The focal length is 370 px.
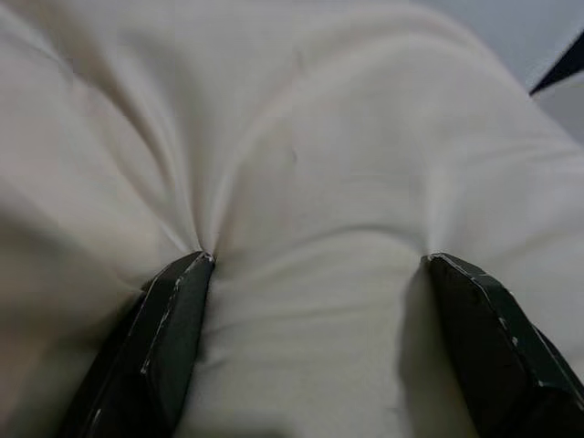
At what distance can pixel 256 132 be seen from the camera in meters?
0.112

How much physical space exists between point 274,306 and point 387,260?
0.115ft

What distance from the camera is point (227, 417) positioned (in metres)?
0.081

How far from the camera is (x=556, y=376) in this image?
6.5cm

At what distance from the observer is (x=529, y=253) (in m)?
0.113

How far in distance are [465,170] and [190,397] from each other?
0.342 feet

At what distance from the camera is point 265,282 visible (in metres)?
0.099

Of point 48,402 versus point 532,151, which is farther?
point 532,151

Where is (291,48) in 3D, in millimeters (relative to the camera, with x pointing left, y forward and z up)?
(1, 120, 55)

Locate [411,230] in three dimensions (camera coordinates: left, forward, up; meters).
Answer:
(-0.035, 0.111, -0.004)

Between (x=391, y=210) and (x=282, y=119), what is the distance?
4.3cm

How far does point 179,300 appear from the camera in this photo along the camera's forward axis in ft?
0.258

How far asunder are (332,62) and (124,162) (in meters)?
0.073

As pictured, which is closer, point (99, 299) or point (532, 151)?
point (99, 299)

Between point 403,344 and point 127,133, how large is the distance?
3.70 inches

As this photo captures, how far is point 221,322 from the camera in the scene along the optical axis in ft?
0.307

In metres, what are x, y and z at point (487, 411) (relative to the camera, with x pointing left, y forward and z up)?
(-0.039, 0.075, -0.039)

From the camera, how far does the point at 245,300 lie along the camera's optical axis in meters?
0.096

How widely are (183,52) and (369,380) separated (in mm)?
105

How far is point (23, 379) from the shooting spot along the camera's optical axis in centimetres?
7.4
